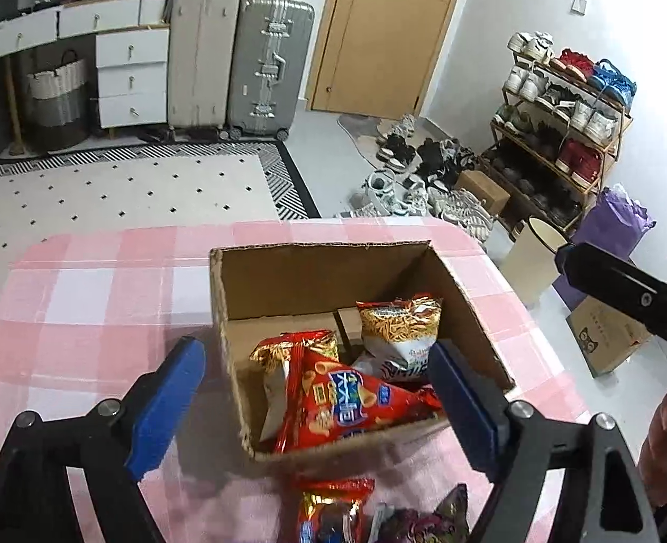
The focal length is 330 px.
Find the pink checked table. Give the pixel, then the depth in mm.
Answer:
(77, 303), 313 mm

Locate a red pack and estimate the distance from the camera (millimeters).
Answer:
(331, 508), 229 millimeters

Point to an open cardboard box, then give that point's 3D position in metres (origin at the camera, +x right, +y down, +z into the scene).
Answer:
[266,286], at (-0.069, 0.016, 0.330)

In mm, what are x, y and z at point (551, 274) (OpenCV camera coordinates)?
(954, 26, 1196)

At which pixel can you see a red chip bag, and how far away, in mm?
(351,408), 241 mm

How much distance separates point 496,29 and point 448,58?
0.607 m

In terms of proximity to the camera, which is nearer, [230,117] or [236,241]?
[236,241]

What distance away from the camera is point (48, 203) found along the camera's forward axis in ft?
3.535

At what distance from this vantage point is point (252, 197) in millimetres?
1462

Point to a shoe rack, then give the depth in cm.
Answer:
[562,112], 127.3 cm

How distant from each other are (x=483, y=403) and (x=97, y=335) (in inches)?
15.02

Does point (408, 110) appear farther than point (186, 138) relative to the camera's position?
Yes

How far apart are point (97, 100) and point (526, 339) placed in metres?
2.166

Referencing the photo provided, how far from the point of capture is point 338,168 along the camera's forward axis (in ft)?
6.052

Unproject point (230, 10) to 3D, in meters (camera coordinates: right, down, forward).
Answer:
(-0.513, -1.343, 1.222)

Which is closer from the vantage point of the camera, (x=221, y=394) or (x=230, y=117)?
(x=221, y=394)

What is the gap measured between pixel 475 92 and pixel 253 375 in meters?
2.702

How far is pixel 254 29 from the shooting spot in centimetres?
134.9

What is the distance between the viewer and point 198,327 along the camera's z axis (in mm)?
351

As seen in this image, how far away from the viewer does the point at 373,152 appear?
2077 mm

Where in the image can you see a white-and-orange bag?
(400, 339)

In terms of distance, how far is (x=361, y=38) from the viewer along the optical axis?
205.6 centimetres

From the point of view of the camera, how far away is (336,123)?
7.738 feet
